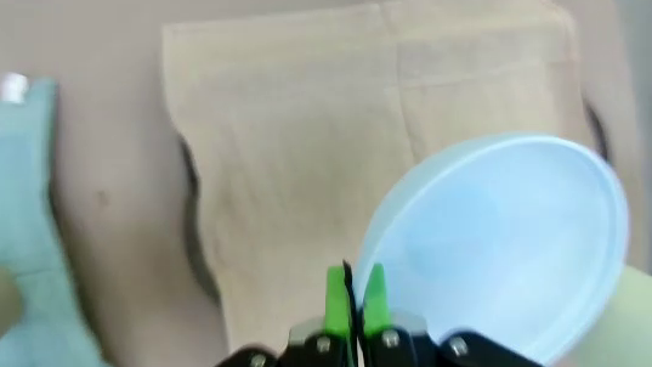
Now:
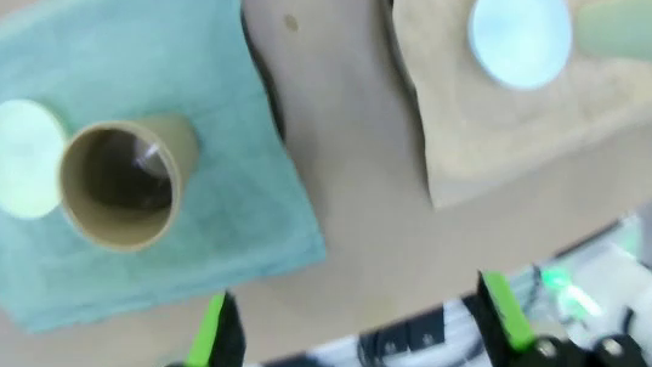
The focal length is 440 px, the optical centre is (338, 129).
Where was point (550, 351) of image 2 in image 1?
on the gripper
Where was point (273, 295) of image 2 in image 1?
out of view
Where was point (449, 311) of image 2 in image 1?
out of view
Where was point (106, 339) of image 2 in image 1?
out of view
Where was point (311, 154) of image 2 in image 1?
[123, 331]
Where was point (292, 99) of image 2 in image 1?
[101, 276]
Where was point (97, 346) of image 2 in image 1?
out of view
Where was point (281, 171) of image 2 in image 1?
[86, 347]
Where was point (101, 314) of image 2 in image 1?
out of view
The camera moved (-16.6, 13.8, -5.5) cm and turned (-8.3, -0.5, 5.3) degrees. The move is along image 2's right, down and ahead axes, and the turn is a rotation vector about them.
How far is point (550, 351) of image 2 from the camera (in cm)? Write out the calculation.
Same point in image 1: it moves with the camera, so can't triangulate
Estimated depth ≈ 9.6 cm
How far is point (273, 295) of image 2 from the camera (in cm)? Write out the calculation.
Same point in image 1: out of view, so can't triangulate
Estimated depth ≈ 47.0 cm
